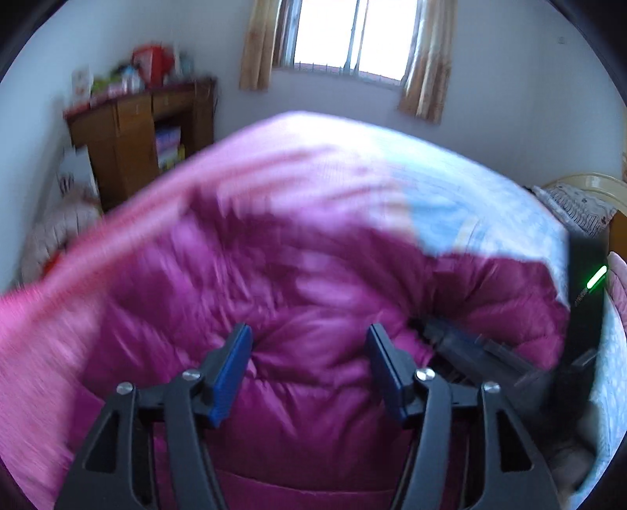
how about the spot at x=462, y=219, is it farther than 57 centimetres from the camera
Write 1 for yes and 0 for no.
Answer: 0
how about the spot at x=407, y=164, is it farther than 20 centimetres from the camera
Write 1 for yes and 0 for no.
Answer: 1
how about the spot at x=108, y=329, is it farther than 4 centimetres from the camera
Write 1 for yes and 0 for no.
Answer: 1
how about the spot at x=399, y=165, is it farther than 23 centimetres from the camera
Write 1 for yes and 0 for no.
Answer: 1
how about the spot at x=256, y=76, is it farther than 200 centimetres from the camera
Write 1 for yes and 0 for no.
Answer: 0
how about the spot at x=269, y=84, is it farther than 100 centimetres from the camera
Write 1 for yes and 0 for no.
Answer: 1
